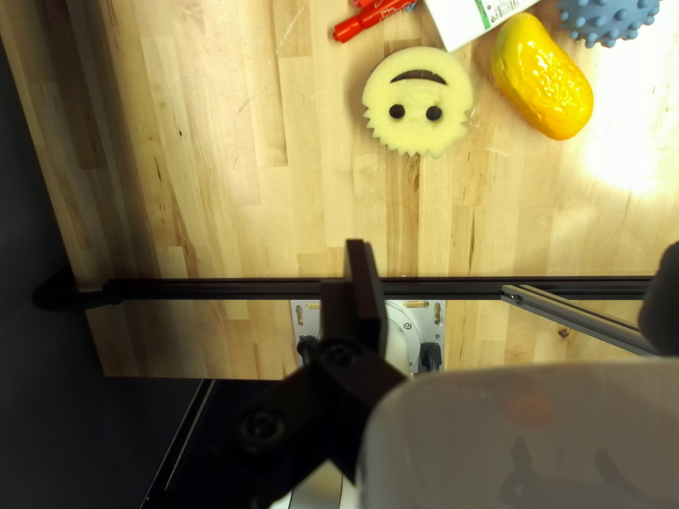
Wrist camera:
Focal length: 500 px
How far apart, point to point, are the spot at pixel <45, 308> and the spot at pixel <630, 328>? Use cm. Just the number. 63.8
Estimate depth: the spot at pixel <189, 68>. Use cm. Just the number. 51.5
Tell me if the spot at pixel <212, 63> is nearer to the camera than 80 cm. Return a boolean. true
